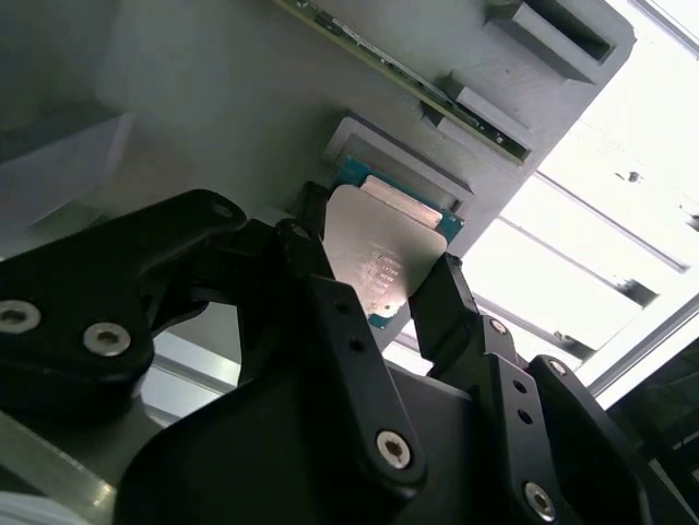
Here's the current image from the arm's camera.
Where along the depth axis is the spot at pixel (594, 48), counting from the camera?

About 12.8 centimeters from the camera.

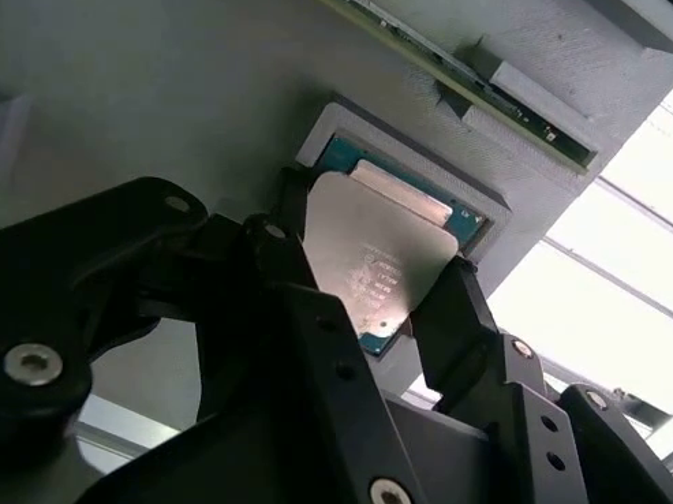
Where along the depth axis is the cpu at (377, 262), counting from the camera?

About 14.2 centimeters from the camera.

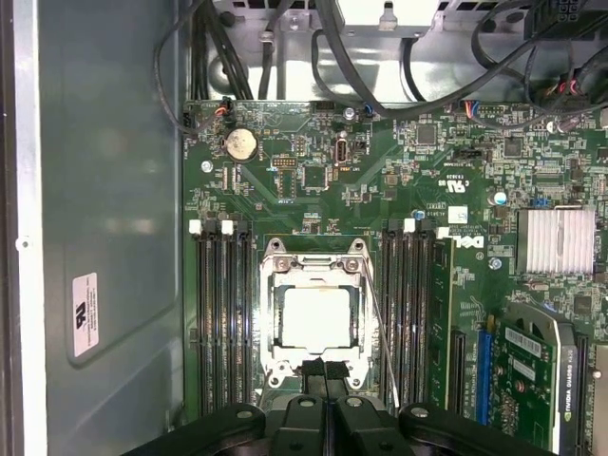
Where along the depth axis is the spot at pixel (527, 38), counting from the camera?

About 20.5 centimeters from the camera.

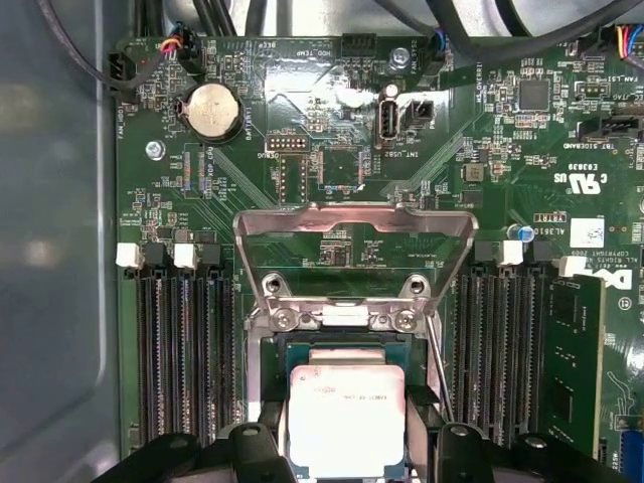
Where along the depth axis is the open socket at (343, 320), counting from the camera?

About 15.2 centimeters from the camera.

